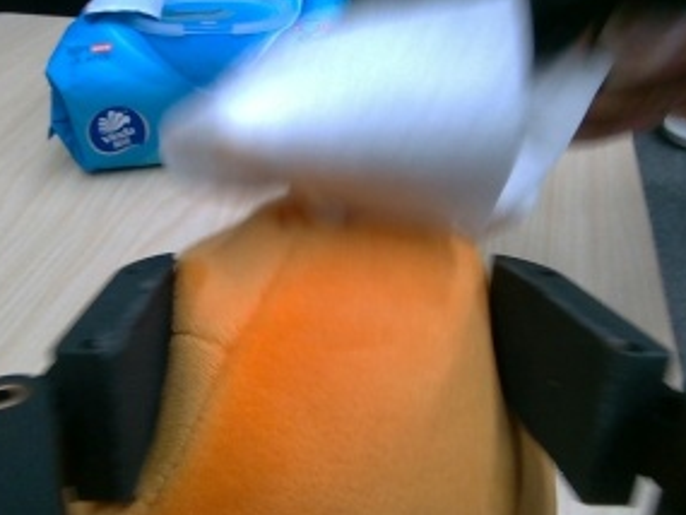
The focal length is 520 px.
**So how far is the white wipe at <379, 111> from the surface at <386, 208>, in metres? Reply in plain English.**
Looks like 0.020 m.

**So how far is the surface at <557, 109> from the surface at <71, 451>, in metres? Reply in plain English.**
Looks like 0.104 m.

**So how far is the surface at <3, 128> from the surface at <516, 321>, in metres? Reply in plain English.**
Looks like 0.389 m.

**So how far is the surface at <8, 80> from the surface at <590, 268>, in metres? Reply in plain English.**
Looks like 0.444 m.

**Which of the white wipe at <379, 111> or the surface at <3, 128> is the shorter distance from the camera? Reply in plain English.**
The white wipe at <379, 111>, it seems.

